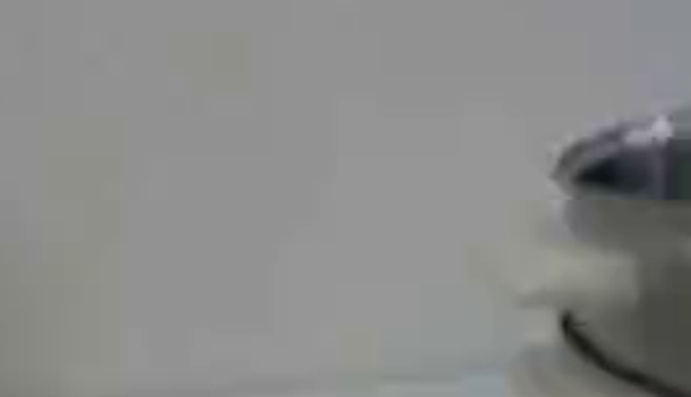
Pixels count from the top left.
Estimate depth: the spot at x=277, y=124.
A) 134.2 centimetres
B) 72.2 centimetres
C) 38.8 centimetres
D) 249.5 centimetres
B
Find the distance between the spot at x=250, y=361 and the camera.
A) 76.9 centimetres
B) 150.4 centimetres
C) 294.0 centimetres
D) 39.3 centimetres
A
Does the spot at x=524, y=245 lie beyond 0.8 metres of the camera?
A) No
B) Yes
A
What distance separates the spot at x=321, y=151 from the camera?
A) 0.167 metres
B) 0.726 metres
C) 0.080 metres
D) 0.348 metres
B
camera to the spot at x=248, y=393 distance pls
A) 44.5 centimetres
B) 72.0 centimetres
B
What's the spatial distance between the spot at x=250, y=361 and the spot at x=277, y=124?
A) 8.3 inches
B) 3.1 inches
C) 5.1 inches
A
